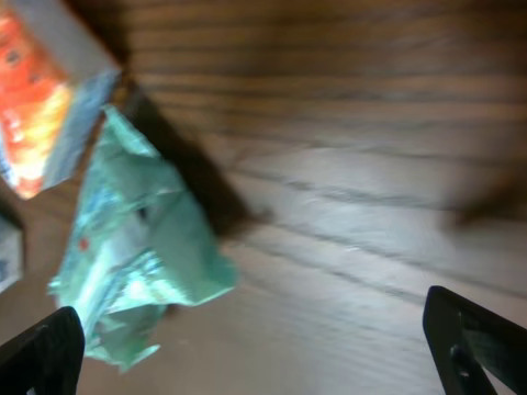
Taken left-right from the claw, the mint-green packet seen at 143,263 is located 0.033 meters left.
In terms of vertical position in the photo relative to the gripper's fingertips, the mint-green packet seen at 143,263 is further up.
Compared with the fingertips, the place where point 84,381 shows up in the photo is lower.
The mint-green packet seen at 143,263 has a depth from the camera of 0.121 meters.
